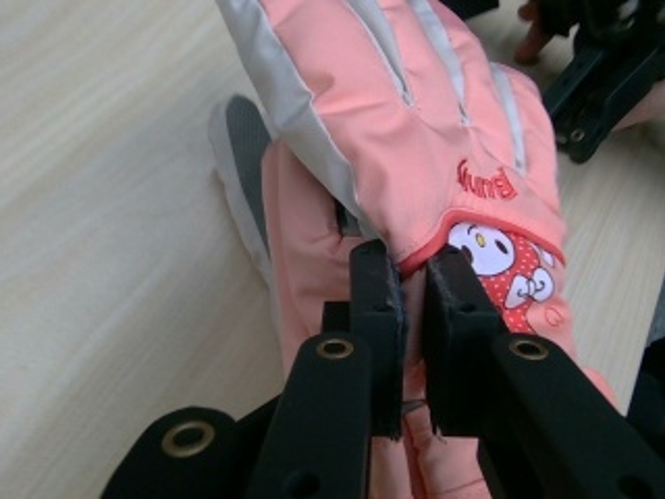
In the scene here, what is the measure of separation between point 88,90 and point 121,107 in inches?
0.63

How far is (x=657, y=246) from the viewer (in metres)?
0.265

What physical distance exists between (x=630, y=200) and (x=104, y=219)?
0.295 meters

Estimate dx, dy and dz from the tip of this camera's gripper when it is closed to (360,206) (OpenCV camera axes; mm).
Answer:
(-12, -16, -10)

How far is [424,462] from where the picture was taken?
9.8cm

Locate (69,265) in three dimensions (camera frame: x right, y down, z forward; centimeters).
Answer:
(-10.4, 0.6, 18.4)

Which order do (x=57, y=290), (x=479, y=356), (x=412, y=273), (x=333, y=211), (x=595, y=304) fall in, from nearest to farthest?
(x=479, y=356) < (x=412, y=273) < (x=333, y=211) < (x=57, y=290) < (x=595, y=304)

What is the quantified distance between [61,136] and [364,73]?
15.8 cm

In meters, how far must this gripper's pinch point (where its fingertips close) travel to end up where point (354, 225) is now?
0.021

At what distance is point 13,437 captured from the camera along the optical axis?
6.37 inches

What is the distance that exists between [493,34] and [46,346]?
0.299 m

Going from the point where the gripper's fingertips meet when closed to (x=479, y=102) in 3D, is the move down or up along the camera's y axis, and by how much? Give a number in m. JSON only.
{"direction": "up", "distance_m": 0.053}

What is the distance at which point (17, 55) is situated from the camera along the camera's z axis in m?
0.208

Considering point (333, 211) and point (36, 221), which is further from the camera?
point (36, 221)

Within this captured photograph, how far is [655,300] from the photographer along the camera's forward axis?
0.251 meters

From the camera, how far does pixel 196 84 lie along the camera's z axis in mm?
226

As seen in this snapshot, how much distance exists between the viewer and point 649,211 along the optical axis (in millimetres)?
273

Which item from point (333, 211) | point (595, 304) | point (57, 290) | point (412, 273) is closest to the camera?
point (412, 273)

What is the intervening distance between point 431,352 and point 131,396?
0.132 m

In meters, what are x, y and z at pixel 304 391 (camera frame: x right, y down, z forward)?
(-0.004, 0.019, 0.062)

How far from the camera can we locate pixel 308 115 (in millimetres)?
97

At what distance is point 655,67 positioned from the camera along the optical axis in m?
0.193

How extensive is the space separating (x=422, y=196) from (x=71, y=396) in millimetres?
149

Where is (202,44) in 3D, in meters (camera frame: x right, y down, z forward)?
(-0.066, -0.105, 0.235)

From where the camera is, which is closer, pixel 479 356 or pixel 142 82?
pixel 479 356

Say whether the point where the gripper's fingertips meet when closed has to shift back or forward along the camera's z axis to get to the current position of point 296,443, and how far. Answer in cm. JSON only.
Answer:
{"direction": "back", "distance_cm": 5.8}

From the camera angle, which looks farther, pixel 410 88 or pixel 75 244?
pixel 75 244
